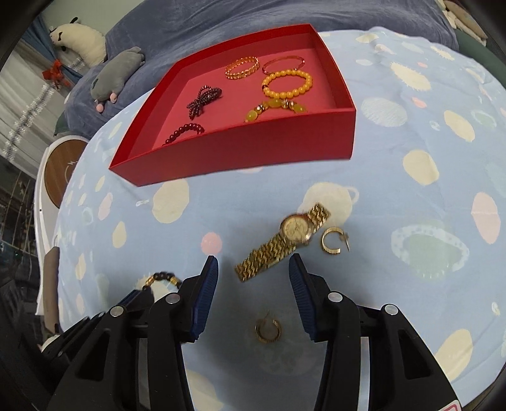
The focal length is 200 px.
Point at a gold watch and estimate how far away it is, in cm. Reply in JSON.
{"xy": [297, 229], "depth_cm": 12.6}
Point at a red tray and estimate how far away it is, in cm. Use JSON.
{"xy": [281, 136], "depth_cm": 12.3}
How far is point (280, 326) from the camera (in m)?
0.109
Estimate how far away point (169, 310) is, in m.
0.066
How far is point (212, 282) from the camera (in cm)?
10.1
